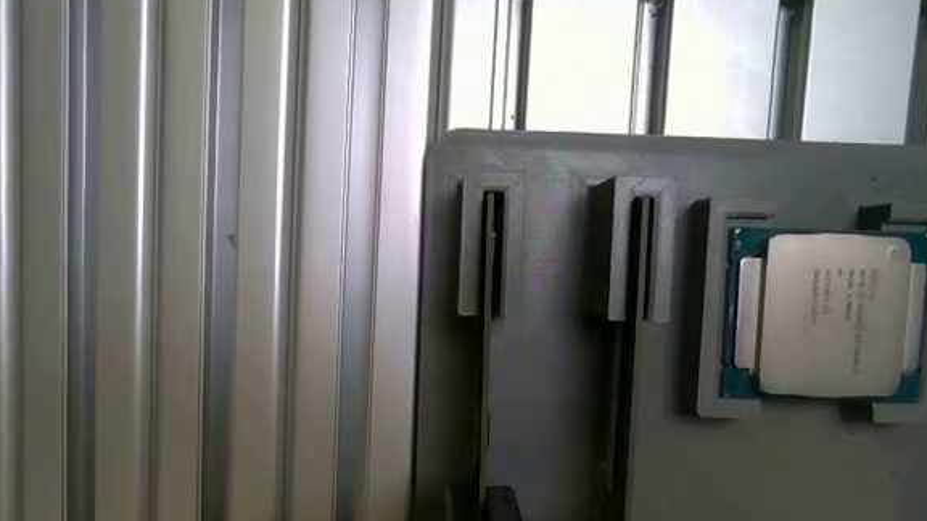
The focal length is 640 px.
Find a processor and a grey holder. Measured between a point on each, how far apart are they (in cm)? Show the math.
Processor: at (824, 314), depth ~ 16.3 cm
Grey holder: at (551, 397), depth ~ 17.9 cm
Difference in the image plane ~ 7.2 cm
Depth difference = 17.9 - 16.3 = 1.6 cm
Straight-line distance = sqrt(difference in the image plane**2 + depth difference**2) = sqrt(7.2**2 + 1.6**2) = 7.4 cm
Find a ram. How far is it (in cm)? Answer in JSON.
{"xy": [486, 352], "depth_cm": 16.9}
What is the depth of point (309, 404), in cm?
18.5
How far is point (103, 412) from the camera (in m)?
0.184
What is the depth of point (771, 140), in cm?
17.4
